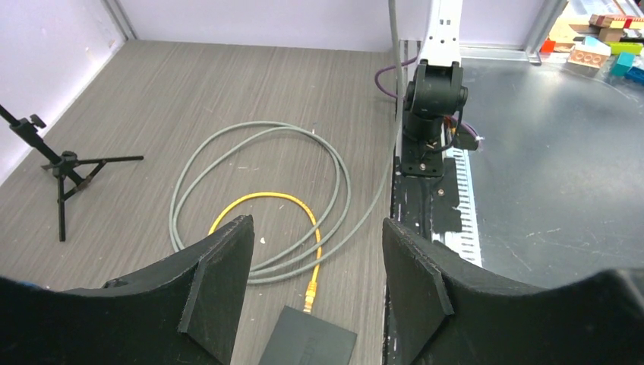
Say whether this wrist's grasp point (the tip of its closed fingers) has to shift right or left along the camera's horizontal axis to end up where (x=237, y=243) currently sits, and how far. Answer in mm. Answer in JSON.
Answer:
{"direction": "left", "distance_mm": 28}

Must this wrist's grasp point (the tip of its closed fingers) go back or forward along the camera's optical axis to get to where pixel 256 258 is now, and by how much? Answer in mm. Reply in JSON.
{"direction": "forward", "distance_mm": 342}

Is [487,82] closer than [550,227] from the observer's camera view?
No

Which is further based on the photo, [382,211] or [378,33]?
[378,33]

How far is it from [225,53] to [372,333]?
0.71 meters

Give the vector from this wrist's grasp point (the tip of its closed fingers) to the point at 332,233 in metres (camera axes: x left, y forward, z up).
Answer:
(-0.019, 0.354, -0.056)

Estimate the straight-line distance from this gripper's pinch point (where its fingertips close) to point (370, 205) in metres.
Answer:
0.39

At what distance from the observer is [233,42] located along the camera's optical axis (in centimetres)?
84.8

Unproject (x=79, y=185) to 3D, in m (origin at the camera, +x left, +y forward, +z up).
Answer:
(0.422, 0.565, -0.001)

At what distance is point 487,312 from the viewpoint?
0.177 ft

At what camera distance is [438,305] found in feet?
0.25

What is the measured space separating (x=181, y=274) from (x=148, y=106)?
73.5 centimetres

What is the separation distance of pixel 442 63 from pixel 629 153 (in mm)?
394

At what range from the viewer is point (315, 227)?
20.08 inches

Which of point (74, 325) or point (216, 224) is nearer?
point (74, 325)

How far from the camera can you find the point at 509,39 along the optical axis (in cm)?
74.4

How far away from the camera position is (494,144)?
1.951 ft

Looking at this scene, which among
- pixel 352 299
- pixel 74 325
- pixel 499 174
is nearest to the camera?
pixel 74 325

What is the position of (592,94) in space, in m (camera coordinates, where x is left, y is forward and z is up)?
(-0.552, 0.660, 0.183)

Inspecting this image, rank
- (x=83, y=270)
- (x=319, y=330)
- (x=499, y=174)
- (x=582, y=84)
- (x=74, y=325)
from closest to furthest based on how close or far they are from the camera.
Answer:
(x=74, y=325) → (x=319, y=330) → (x=83, y=270) → (x=499, y=174) → (x=582, y=84)

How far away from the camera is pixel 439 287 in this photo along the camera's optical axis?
7.6 cm

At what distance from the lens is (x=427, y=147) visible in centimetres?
58.2

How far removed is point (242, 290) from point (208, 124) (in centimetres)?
59.4

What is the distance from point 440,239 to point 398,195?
0.322ft

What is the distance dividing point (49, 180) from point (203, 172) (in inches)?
11.31

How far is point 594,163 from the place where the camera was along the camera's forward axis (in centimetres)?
56.1

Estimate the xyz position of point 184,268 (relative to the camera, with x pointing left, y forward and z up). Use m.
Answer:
(0.035, 0.083, -0.021)
